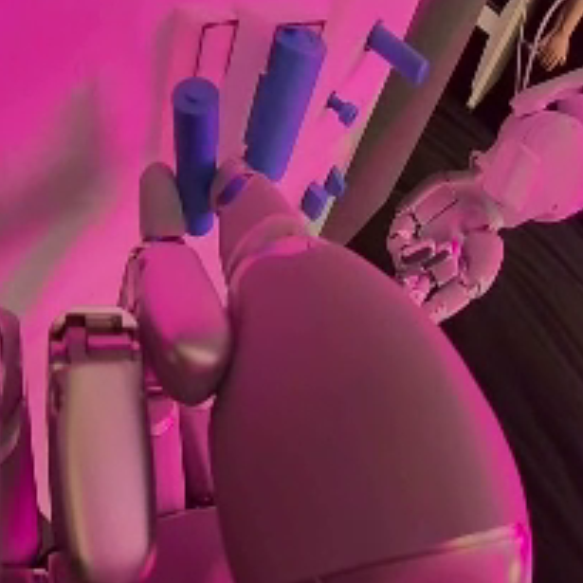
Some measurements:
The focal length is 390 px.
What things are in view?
Two robot hands, blue cylinders, small blue pieces, a table, a dark floor, part of a person's hand
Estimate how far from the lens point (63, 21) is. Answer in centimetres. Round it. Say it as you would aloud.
Eight centimetres
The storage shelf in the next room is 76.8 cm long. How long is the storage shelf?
76.8 cm
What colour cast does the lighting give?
Strong pink or magenta
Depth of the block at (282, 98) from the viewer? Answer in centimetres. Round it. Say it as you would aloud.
Fifteen centimetres
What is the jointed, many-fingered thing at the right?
A robot hand
